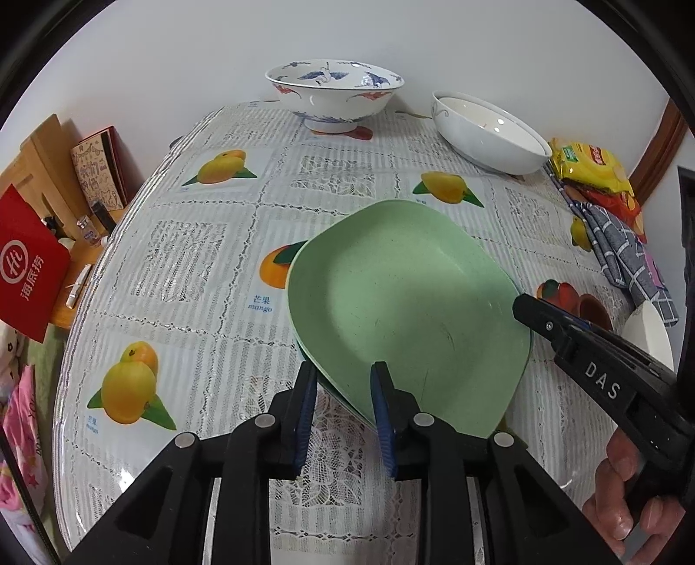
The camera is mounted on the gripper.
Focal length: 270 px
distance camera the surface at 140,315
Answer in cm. 16.5 cm.
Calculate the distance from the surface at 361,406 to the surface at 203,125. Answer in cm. 43.7 cm.
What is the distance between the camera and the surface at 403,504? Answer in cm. 12.4 cm.
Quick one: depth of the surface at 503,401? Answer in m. 0.132 m.
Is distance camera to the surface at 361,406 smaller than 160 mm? Yes.
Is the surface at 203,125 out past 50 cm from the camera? No.
